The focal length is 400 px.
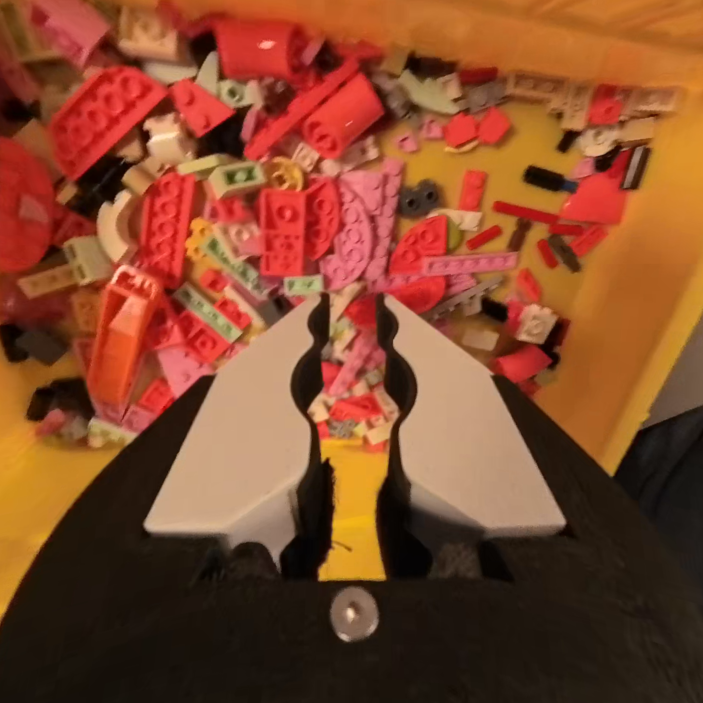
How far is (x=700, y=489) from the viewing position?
351mm

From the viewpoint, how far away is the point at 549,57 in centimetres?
12.7

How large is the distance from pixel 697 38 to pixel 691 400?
22.5 centimetres

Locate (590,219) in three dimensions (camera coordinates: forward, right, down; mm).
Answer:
(175, 107, -59)

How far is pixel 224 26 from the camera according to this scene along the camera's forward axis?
121 mm

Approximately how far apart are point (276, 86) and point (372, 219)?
0.06 metres

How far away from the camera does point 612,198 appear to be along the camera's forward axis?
6.74 inches

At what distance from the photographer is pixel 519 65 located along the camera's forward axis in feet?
0.45

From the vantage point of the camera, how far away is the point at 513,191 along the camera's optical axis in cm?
17.0

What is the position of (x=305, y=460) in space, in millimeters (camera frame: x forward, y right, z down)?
(75, -8, 20)

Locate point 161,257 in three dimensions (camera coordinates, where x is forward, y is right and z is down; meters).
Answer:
(0.162, -0.077, -0.038)

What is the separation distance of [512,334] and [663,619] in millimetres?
156

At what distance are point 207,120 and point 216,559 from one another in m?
0.13

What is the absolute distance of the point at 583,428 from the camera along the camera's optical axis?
0.663 feet

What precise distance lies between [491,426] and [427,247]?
107mm

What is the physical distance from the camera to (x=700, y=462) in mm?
358

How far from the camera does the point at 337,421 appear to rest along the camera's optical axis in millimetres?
212
